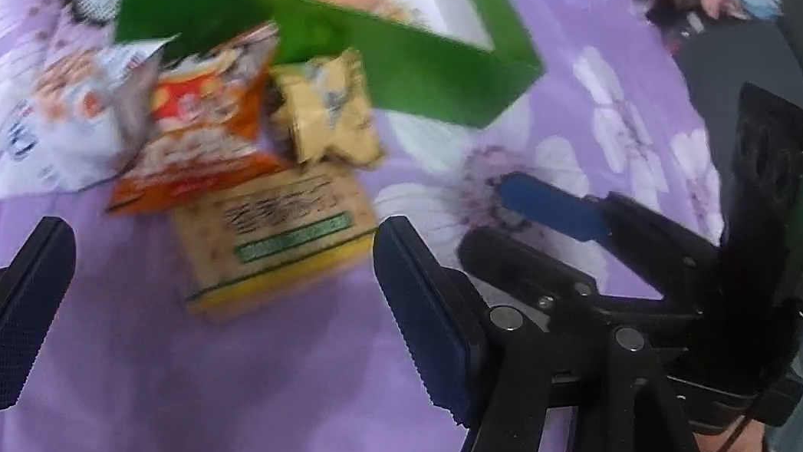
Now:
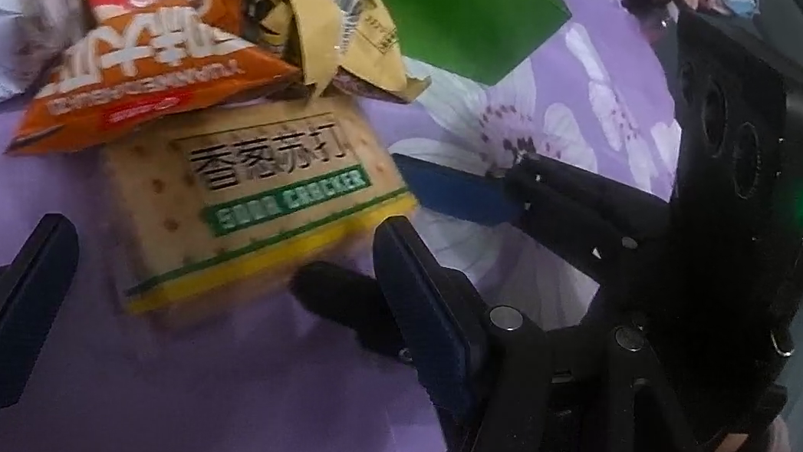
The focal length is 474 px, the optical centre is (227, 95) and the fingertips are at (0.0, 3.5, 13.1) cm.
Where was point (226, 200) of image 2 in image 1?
[250, 240]
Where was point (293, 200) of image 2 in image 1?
[296, 238]
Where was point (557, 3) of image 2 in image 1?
[532, 63]
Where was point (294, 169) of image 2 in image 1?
[297, 217]
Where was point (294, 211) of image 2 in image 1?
[297, 246]
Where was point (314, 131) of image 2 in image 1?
[313, 189]
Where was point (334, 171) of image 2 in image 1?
[326, 217]
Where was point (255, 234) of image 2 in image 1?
[270, 261]
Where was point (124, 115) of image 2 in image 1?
[181, 190]
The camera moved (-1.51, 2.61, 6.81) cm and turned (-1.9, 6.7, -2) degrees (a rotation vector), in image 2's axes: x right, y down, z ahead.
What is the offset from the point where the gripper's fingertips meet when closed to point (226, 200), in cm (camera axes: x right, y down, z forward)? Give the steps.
In image 1: (250, 240)
Lens distortion: small
With the camera's turn undone = (250, 240) rotated by (1.9, -6.7, 2) degrees = (190, 223)
Disparity in x = 190 - 226 = -36 px
Pixels from centre = 190 - 227 = -37 px
Depth = (focal length * move right - pixels from centre * move ahead) / disparity = (474 * (-1.51) - (-37) * 6.81) / (-36) = (-715.74 - (-251.97)) / (-36) = -463.77 / (-36) = 12.9 cm
Right of the camera = (x - centre x) * depth / focal length = (226 - 227) * 12.9 / 474 = 0.0 cm
Down from the camera = (y - centre y) * depth / focal length = (200 - 95) * 12.9 / 474 = 2.9 cm
From the fingertips = (right, down, depth) - fingertips = (0.0, 2.9, 12.9) - (0.0, 3.5, 13.1) = (0.0, -0.6, -0.2) cm
Would the fingertips close on that exact spot? yes
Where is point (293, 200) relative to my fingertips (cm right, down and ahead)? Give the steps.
In image 1: (296, 238)
Lens distortion: small
With the camera's turn undone = (296, 238) rotated by (1.9, -6.7, 2) degrees = (235, 221)
Disparity in x = 235 - 293 = -58 px
Pixels from centre = 235 - 227 = 8 px
Depth = (focal length * move right - pixels from centre * move ahead) / disparity = (474 * (-1.51) - 8 * 6.81) / (-58) = (-715.74 - 54.48) / (-58) = -770.22 / (-58) = 13.3 cm
Right of the camera = (x - centre x) * depth / focal length = (293 - 227) * 13.3 / 474 = 1.9 cm
Down from the camera = (y - centre y) * depth / focal length = (200 - 95) * 13.3 / 474 = 2.9 cm
From the fingertips = (right, down, depth) - fingertips = (1.9, 2.9, 13.3) - (0.0, 3.5, 13.1) = (1.9, -0.6, 0.2) cm
Would the fingertips close on that exact spot? yes
